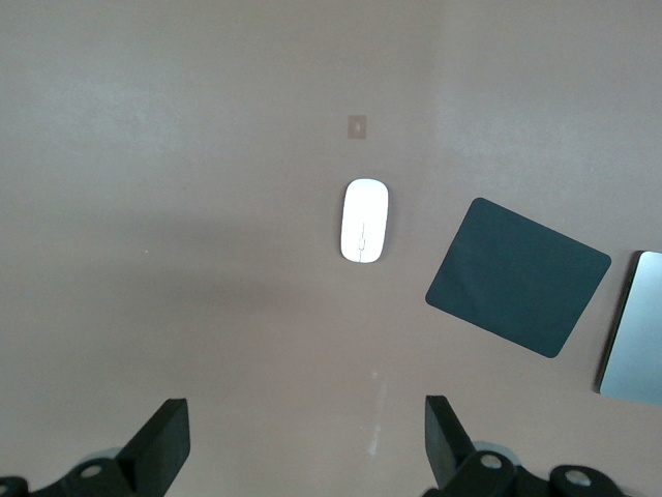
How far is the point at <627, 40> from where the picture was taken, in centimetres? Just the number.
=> 49.0
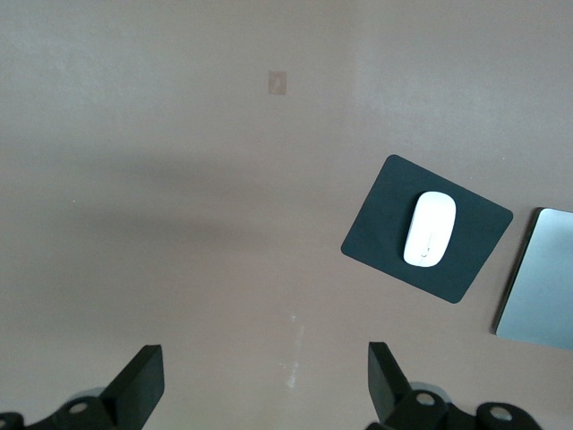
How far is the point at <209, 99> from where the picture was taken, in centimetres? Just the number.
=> 47.3
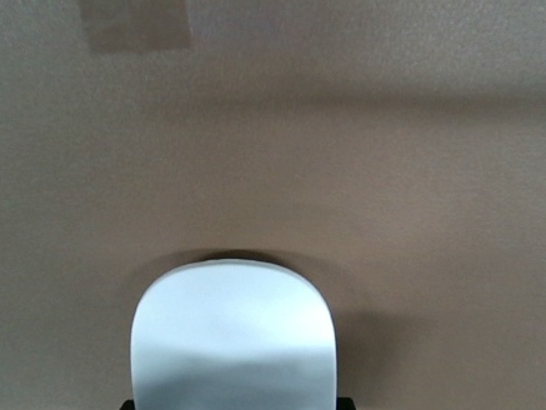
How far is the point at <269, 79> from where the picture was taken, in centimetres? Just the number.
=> 11.5
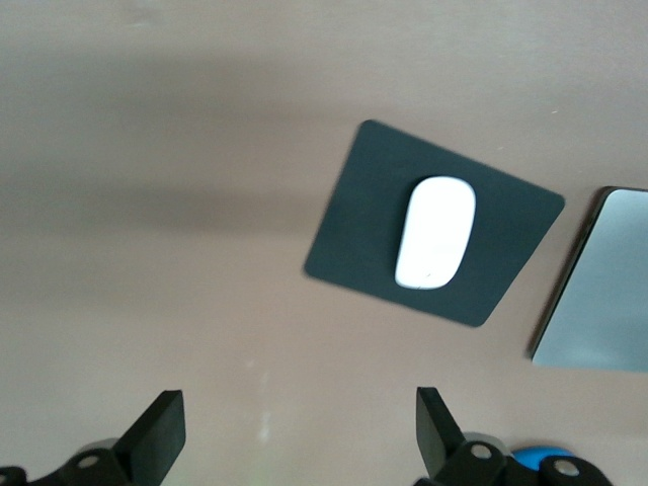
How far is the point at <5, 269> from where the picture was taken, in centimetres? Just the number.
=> 37.9
